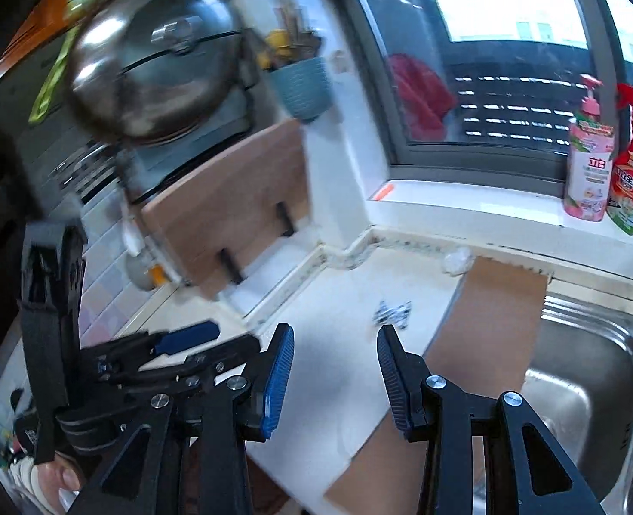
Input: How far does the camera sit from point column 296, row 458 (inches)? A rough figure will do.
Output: 13 inches or so.
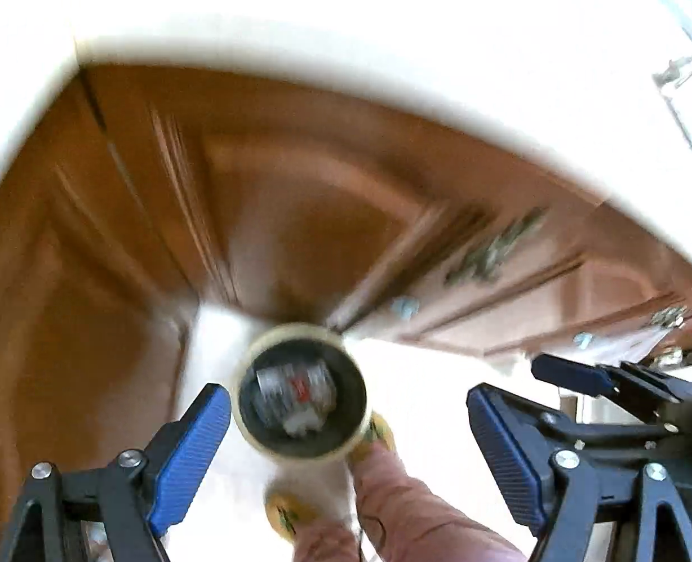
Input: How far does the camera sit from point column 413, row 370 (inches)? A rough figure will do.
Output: 34 inches or so.
